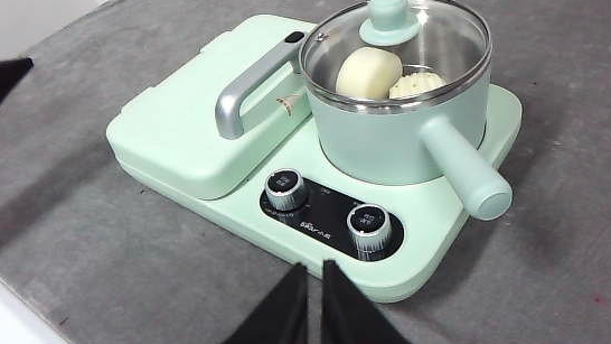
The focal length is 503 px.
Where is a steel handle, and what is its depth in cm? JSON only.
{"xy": [247, 92], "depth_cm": 45.0}
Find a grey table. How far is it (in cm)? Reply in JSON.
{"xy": [572, 316], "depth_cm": 37.2}
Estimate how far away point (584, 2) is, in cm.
65.9
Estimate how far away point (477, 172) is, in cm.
33.0
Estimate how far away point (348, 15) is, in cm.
46.1
